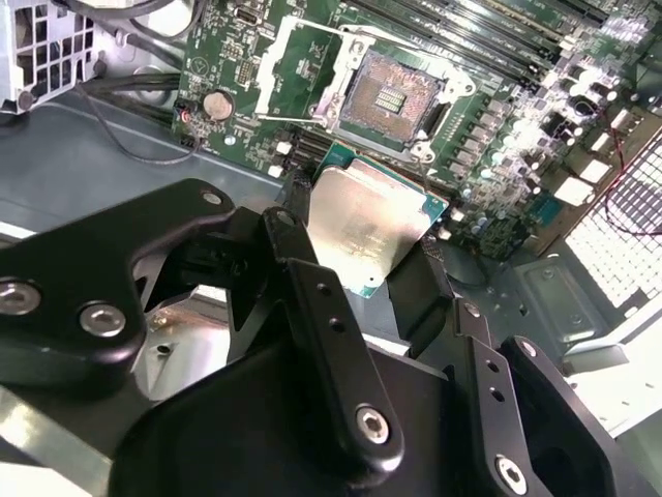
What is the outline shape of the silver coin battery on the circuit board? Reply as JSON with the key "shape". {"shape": "round"}
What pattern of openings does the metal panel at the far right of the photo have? a grid of small holes
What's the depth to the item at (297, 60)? approximately 28 cm
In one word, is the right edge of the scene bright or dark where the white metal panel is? bright
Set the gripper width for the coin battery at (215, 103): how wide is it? approximately 2 cm
